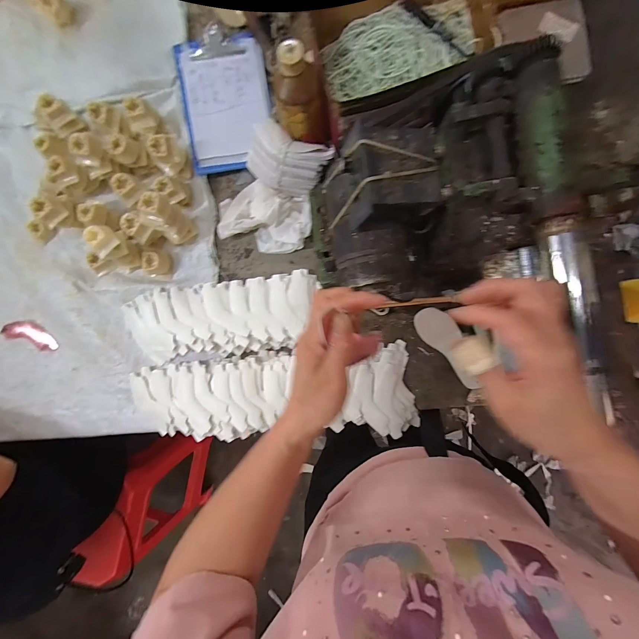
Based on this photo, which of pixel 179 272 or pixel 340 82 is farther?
pixel 179 272

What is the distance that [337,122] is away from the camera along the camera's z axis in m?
0.414

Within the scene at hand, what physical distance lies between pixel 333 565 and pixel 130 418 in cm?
49.4

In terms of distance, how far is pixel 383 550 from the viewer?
0.203 meters

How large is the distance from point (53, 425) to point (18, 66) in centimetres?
68.6

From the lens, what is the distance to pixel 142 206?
0.443 m

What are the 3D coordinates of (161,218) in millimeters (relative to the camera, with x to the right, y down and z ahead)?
(-243, -156, 457)

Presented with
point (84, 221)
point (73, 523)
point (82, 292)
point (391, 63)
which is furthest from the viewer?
point (73, 523)

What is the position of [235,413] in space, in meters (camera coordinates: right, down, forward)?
(-0.142, 0.159, 0.498)

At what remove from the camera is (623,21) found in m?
1.164

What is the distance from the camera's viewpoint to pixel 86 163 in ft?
1.657

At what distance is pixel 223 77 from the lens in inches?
20.36

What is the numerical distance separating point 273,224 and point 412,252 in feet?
0.776

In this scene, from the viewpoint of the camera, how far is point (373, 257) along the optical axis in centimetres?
35.3

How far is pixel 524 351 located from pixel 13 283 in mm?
809

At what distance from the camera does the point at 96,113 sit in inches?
19.13

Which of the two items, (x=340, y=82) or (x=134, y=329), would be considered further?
(x=134, y=329)

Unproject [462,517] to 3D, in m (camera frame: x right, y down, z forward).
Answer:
(0.113, 0.157, 0.235)

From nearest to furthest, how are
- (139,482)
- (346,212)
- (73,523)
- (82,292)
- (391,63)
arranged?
(346,212) → (391,63) → (82,292) → (73,523) → (139,482)

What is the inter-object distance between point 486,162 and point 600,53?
179.4 centimetres

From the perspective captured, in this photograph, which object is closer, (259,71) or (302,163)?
(302,163)

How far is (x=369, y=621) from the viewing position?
0.161m

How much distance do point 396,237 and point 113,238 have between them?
447 millimetres
